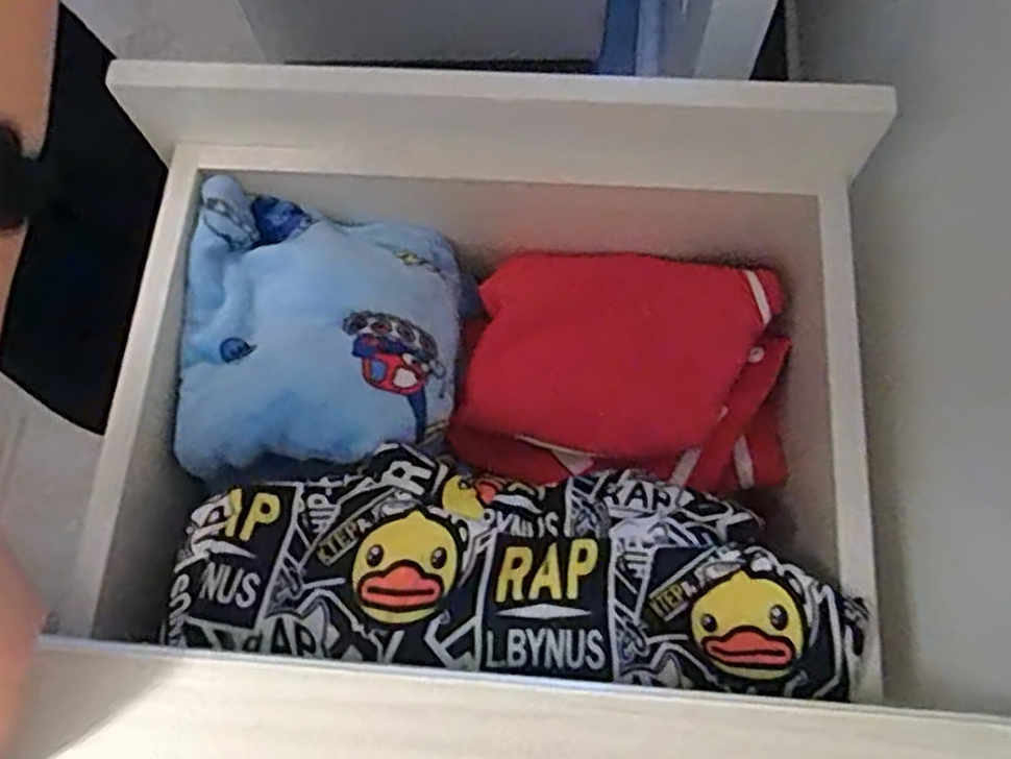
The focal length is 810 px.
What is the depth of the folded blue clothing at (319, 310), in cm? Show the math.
Opposite edges: (221, 174), (221, 480)
Actual size ≈ 21.6 cm
Apparent size = 480 − 174 = 306 px
Depth = focal length × actual size / apparent size = 810 × 21.6 / 306 = 57.2 cm
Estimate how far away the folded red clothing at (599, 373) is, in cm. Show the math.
Opposite edges: (463, 371), (782, 371)
Actual size ≈ 23.4 cm
Apparent size = 782 − 463 = 319 px
Depth = focal length × actual size / apparent size = 810 × 23.4 / 319 = 59.4 cm
